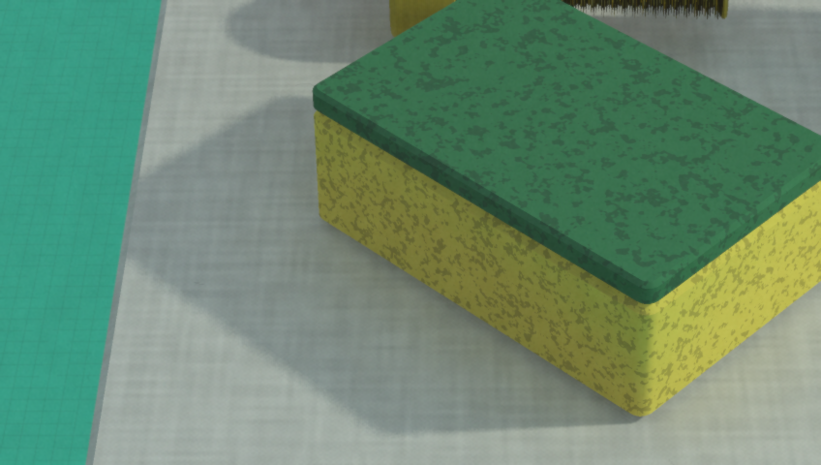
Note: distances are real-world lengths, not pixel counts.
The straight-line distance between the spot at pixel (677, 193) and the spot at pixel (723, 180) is 0.01 m.
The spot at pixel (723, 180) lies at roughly 0.50 m from the camera.
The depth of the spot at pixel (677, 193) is 0.50 m.
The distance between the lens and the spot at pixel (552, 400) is 0.50 m.
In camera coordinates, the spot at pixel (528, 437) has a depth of 0.50 m.
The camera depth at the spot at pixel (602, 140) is 0.51 m.
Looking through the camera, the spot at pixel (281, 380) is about 0.51 m away.
